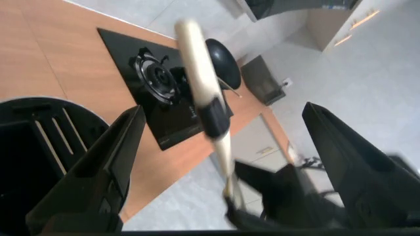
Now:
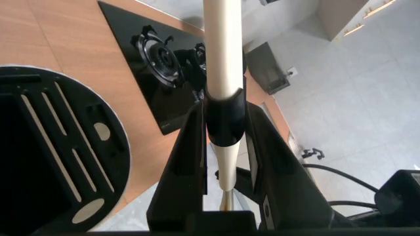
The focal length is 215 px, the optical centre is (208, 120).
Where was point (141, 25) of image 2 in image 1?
[138, 47]
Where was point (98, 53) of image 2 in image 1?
[98, 76]
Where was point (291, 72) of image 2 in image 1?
[286, 83]
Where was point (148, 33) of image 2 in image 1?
[144, 54]
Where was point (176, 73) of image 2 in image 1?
[173, 90]
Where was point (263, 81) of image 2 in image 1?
[259, 93]
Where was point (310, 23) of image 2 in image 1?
[301, 36]
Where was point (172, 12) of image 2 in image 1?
[167, 33]
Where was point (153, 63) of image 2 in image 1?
[150, 82]
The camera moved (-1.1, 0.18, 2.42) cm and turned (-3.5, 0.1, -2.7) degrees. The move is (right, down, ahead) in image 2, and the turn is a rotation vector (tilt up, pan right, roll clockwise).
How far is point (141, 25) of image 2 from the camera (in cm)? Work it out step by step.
Match in image 1: (138, 47)
Lens distortion: small
Without the rotation = (138, 47) rotated by (3.5, -0.1, 2.7) degrees = (140, 29)
Shift in y = 29 − 25 = 4 px, too small to triangulate
Estimated depth ≈ 68.8 cm
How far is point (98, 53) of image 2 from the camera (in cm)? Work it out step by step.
Match in image 1: (98, 76)
Lens distortion: small
Without the rotation = (98, 76) rotated by (3.5, -0.1, 2.7) degrees = (98, 57)
Shift in y = 57 − 53 = 4 px, too small to triangulate
Estimated depth ≈ 49.2 cm
